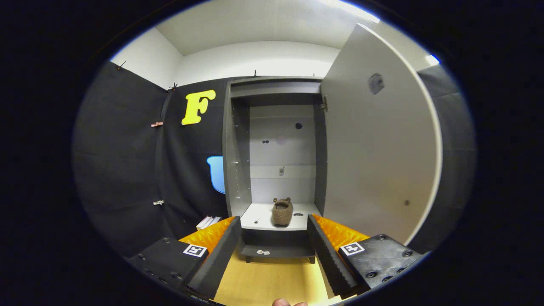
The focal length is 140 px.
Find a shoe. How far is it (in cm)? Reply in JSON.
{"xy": [282, 212], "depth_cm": 44.1}
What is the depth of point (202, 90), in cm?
83.1
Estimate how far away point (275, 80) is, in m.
0.415
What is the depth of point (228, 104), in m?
0.417
